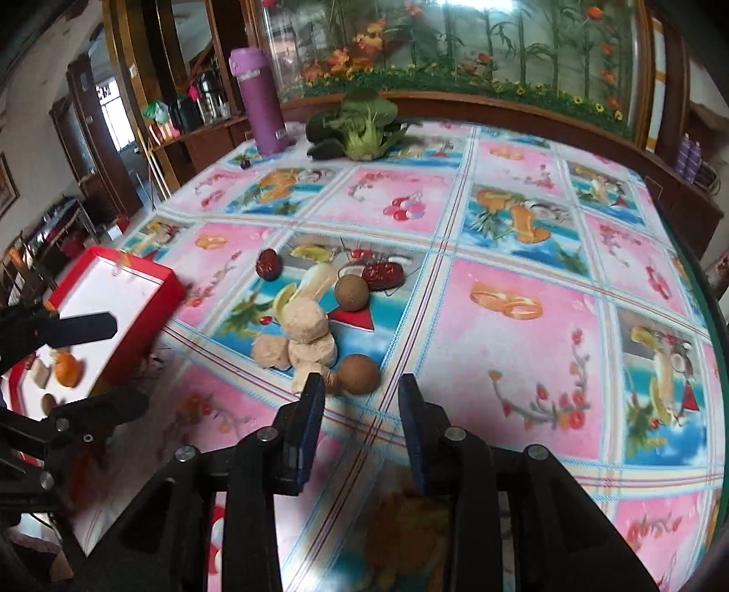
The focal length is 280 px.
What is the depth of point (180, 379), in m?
0.16
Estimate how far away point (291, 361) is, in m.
0.15
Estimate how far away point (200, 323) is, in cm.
19.5
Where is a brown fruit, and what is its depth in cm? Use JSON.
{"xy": [358, 373], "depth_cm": 13.7}
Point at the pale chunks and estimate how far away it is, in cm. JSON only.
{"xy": [305, 335], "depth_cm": 14.6}
